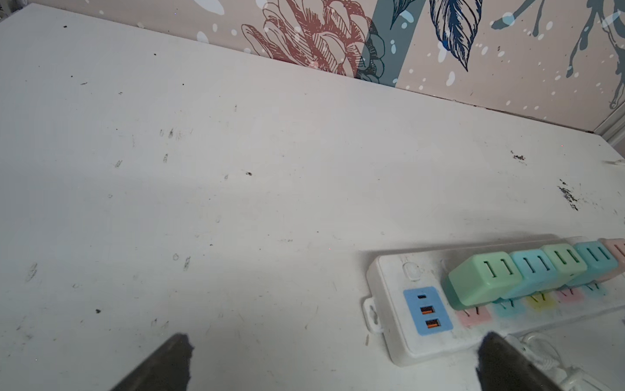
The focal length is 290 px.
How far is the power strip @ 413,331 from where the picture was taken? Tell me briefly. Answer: Somewhere near 22.2 centimeters.
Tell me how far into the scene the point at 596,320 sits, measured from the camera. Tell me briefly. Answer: Looks like 30.6 centimeters.
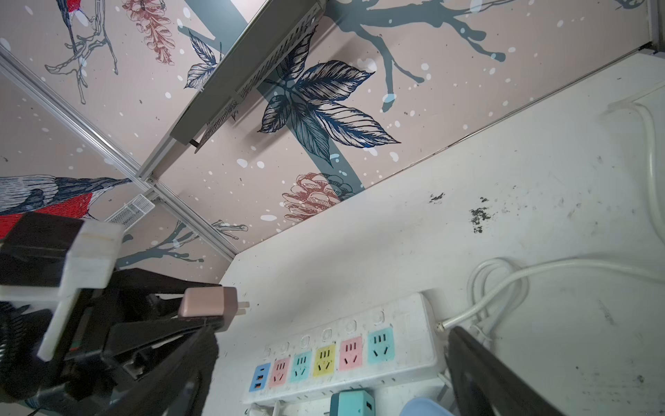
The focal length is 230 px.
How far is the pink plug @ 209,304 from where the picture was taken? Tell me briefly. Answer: Somewhere near 21.3 centimeters.
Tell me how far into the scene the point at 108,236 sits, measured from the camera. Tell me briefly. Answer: Looks like 14.9 centimeters.
